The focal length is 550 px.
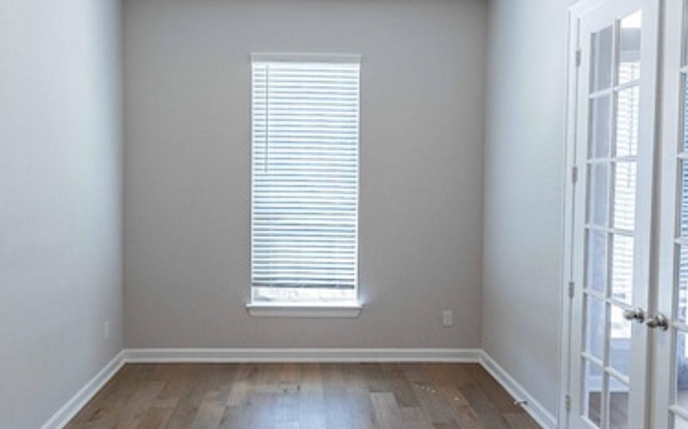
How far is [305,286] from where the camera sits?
14.7 feet

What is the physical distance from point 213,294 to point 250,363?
2.03ft

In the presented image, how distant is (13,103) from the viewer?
2.56 m

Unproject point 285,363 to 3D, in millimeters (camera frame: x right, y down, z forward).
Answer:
(-474, 1172, 4397)

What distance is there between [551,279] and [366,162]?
1.69m

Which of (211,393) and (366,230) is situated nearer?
(211,393)

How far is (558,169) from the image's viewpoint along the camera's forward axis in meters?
3.27

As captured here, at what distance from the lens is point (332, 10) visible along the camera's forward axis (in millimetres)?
4296

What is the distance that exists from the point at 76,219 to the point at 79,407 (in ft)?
3.92

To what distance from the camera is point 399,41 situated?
172 inches

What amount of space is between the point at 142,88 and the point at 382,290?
249 centimetres

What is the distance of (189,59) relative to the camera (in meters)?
4.22

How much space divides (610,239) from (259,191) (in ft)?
8.39

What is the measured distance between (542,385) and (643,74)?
6.36 feet

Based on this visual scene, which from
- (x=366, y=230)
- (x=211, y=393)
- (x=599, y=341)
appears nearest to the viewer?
(x=599, y=341)

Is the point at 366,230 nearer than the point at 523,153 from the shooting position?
No

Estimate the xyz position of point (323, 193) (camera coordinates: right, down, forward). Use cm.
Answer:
(-17, -18, 444)

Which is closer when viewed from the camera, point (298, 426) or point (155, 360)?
point (298, 426)

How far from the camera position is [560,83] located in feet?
10.7

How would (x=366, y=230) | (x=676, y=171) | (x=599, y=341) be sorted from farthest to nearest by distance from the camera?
(x=366, y=230) → (x=599, y=341) → (x=676, y=171)

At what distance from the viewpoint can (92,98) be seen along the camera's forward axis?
3585mm

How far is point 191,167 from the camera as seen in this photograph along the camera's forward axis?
4292mm

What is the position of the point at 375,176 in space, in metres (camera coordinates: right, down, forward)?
(0.24, -0.31, 4.43)
